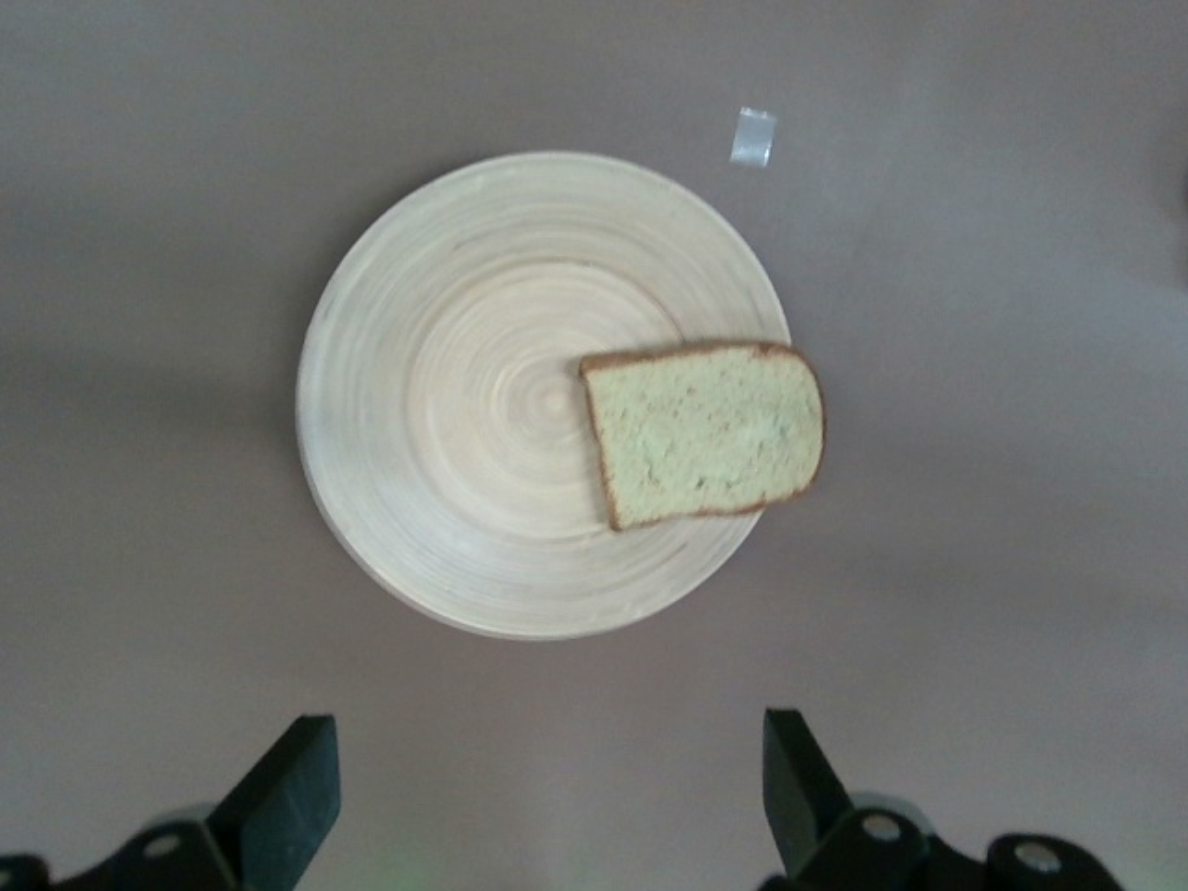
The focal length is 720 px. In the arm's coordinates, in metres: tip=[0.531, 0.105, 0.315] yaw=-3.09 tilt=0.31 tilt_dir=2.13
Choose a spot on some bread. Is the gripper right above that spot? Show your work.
Bread: at (708, 427)
Going straight down, the gripper lands at: (505, 380)
Offset right in the image ≈ 0.122 m
Offset up in the image ≈ -0.028 m
Image right, in the arm's axes = (cos(yaw), sin(yaw)) = (cos(-3.09), sin(-3.09)) = (-0.999, -0.052)
Image up, in the arm's axes = (-sin(yaw), cos(yaw)) = (0.052, -0.999)
Move = offset right * image right + offset up * image up = 0.122 * (-0.999, -0.052) + (-0.028) * (0.052, -0.999) = (-0.123, 0.022) m
Goal = tip + move = (0.531, 0.105) + (-0.123, 0.022) = (0.408, 0.127) m
Distance to move = sqrt((-0.123)^2 + 0.022^2) = 0.125 m
Lined up (within 0.02 m)? 0.125 >= 0.02, so no
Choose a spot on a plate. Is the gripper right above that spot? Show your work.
Plate: at (451, 453)
Going straight down, the gripper lands at: (505, 380)
Offset right in the image ≈ -0.037 m
Offset up in the image ≈ -0.045 m
Image right, in the arm's axes = (cos(yaw), sin(yaw)) = (cos(-3.09), sin(-3.09)) = (-0.999, -0.052)
Image up, in the arm's axes = (-sin(yaw), cos(yaw)) = (0.052, -0.999)
Move = offset right * image right + offset up * image up = -0.037 * (-0.999, -0.052) + (-0.045) * (0.052, -0.999) = (0.035, 0.047) m
Goal = tip + move = (0.531, 0.105) + (0.035, 0.047) = (0.566, 0.152) m
Distance to move = sqrt(0.035^2 + 0.047^2) = 0.059 m
Lined up (within 0.02 m)? 0.059 >= 0.02, so no
